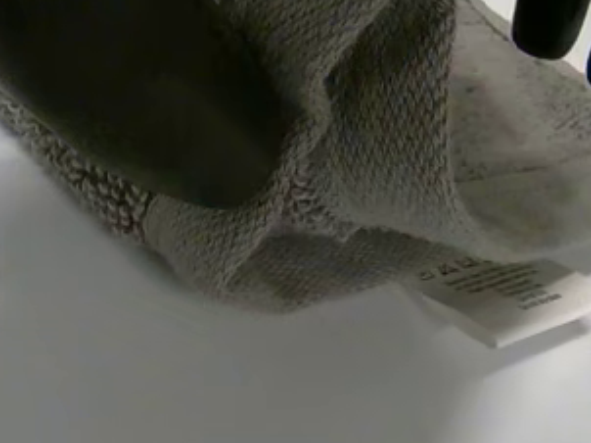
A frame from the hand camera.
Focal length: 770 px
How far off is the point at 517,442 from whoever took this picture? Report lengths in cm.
14.7 centimeters

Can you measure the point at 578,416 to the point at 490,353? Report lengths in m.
0.023 meters

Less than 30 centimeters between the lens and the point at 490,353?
Yes

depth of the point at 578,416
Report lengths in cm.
15.9 centimeters

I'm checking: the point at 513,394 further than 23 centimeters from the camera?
No

